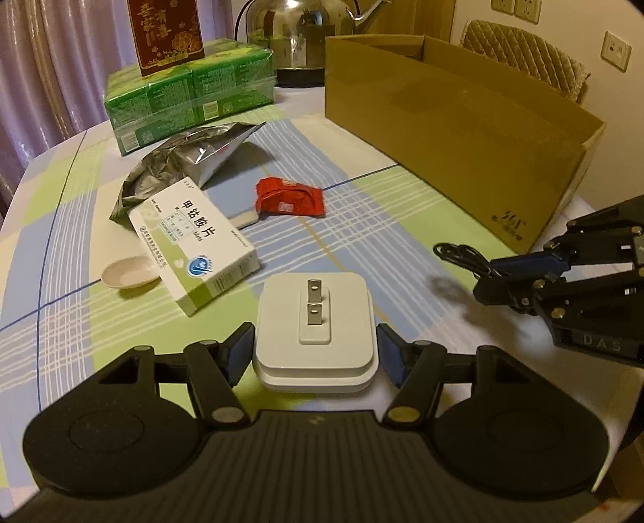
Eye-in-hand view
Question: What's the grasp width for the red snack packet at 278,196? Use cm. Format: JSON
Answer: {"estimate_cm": 3.2}

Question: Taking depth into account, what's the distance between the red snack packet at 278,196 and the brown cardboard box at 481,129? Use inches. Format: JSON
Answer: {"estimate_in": 7.8}

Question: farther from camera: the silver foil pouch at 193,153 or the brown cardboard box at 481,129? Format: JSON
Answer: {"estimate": "silver foil pouch"}

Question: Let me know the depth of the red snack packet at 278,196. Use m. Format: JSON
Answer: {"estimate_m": 0.271}

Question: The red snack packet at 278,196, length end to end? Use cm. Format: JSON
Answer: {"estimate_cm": 6.4}

